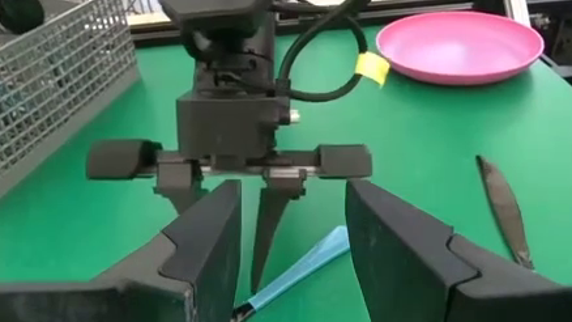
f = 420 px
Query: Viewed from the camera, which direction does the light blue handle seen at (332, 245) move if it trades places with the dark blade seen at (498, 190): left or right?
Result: right
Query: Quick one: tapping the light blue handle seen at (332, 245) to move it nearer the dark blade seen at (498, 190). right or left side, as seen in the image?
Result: left
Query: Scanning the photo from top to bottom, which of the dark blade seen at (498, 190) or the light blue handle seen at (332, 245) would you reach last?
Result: the light blue handle
